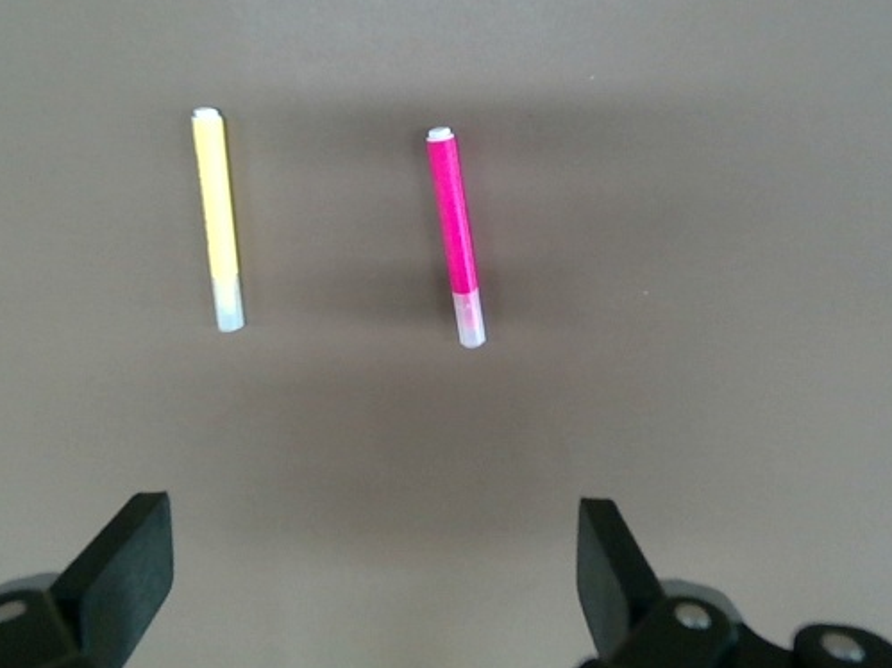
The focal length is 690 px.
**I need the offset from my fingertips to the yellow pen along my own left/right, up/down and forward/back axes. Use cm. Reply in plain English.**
The arm brings its fingertips to the yellow pen by translating the gripper 10.8 cm left, 5.5 cm up and 24.3 cm forward.

